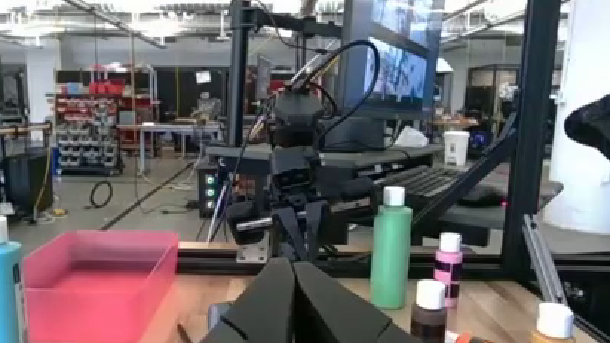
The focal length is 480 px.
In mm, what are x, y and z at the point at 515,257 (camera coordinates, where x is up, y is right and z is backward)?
(-124, 298, -717)

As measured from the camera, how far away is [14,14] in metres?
3.670

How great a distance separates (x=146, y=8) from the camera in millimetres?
3831

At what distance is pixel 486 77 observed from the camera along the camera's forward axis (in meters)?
3.825

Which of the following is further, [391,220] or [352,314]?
[391,220]

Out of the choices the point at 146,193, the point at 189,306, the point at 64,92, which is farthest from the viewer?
the point at 64,92

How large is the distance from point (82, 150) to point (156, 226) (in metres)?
1.574

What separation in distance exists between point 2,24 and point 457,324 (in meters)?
4.309

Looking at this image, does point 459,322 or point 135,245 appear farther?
point 135,245

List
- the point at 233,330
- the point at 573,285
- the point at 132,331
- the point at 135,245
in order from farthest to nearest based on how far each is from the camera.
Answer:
the point at 573,285 > the point at 135,245 > the point at 132,331 > the point at 233,330

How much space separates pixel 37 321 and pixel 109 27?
3952 millimetres

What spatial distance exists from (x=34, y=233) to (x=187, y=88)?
1.912 m

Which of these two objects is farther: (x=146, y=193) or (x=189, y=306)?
(x=146, y=193)

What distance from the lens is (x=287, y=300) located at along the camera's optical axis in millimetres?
83

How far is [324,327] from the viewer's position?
3.02 inches

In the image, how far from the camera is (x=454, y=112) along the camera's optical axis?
3887 mm

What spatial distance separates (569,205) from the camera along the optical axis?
2811mm

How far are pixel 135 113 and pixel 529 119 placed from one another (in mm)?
3717

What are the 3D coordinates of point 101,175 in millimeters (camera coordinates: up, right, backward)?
(-34, -1669, -3785)

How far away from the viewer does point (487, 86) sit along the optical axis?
383.0 cm

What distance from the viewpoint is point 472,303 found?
0.595 meters

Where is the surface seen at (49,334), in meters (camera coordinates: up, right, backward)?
(-0.156, -0.244, -0.427)

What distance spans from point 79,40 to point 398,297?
402.6cm
